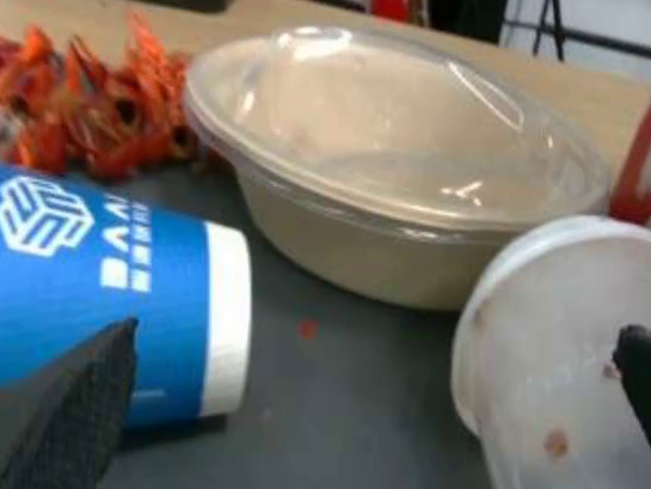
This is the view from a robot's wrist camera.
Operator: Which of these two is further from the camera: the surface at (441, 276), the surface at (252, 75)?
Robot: The surface at (252, 75).
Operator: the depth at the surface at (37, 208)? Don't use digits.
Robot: Nineteen centimetres.
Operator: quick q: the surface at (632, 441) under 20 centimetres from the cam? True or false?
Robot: True.
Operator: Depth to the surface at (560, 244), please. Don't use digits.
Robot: Nineteen centimetres.
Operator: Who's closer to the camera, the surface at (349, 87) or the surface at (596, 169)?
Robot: The surface at (596, 169).
